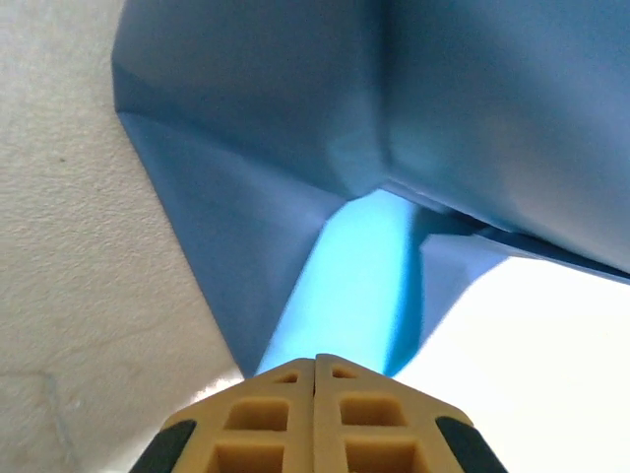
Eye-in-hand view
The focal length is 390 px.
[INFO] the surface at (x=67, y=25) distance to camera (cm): 7.0
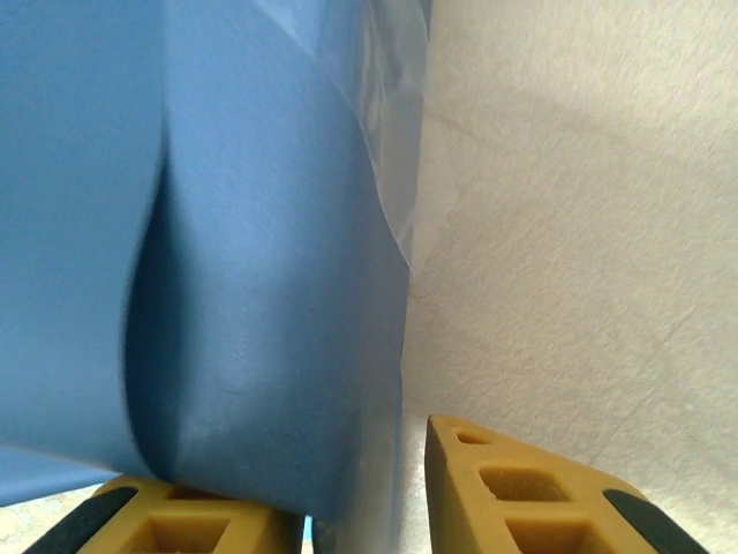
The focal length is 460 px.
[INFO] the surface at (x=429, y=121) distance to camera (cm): 11.5
